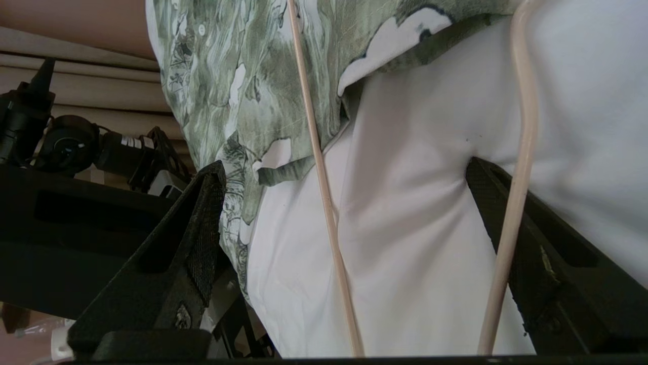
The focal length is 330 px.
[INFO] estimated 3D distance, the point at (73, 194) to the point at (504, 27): 19 inches
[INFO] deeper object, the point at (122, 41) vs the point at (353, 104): the point at (122, 41)
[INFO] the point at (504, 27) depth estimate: 3 inches
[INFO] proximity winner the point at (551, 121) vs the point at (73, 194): the point at (551, 121)
